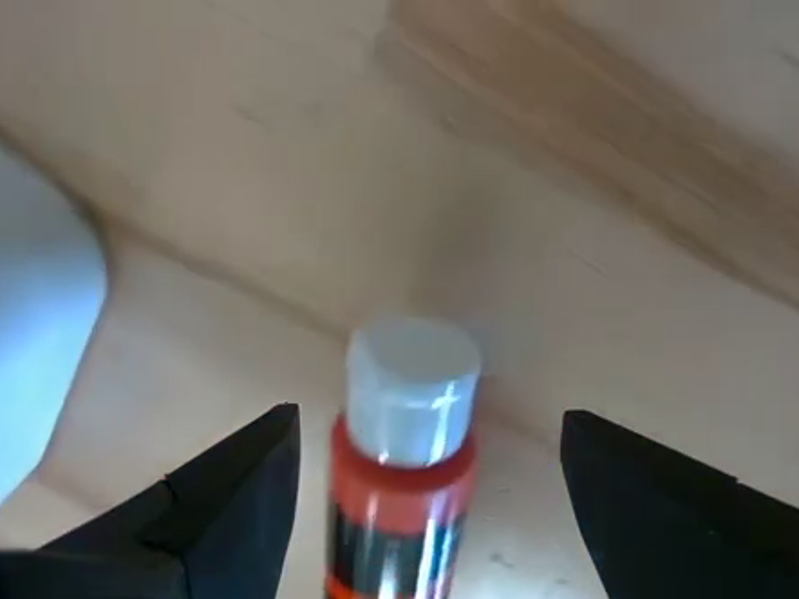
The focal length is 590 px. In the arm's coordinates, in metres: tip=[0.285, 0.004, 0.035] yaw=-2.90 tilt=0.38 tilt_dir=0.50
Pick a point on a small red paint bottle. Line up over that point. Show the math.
Small red paint bottle: pixel (402, 487)
Spot straight below the gripper: (439, 419)
Gap right in the picture ~ -0.007 m
Gap up in the picture ~ -0.016 m
Picture right, in the arm's axes = (cos(yaw), sin(yaw)) = (cos(-2.90), sin(-2.90)) = (-0.971, -0.239)
Picture up, in the arm's axes = (-sin(yaw), cos(yaw)) = (0.239, -0.971)
Move = gap right * picture right + gap up * picture up = -0.007 * (-0.971, -0.239) + (-0.016) * (0.239, -0.971) = (0.003, 0.017) m
Target = tip + move = (0.285, 0.004) + (0.003, 0.017) = (0.288, 0.021) m
Distance to move = sqrt(0.003**2 + 0.017**2) = 0.017 m
Already lined up (within 0.02 m)? 0.017 < 0.02, so yes
